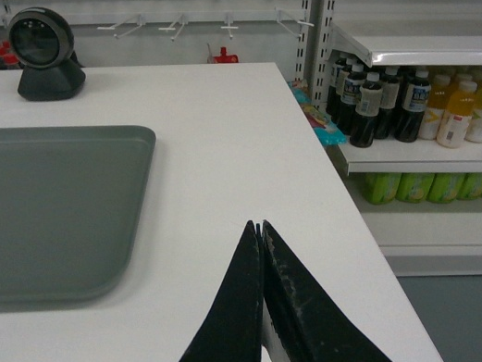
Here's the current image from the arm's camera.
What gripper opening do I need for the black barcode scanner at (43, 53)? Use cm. 8.3 centimetres
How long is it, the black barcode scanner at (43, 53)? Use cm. 13.9 centimetres
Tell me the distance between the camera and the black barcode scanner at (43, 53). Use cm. 57.5 centimetres
